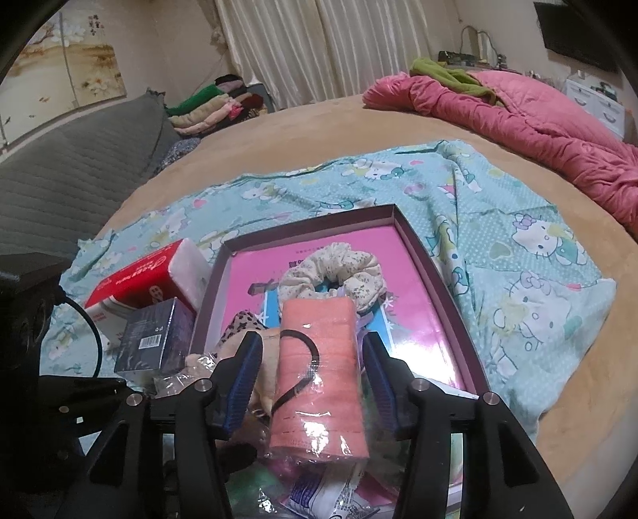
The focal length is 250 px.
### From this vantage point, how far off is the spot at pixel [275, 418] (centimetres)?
9.3 cm

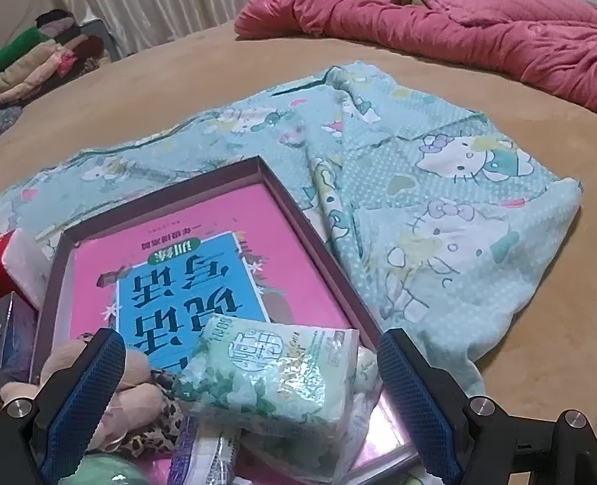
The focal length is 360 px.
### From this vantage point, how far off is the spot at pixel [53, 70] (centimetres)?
136.5 cm

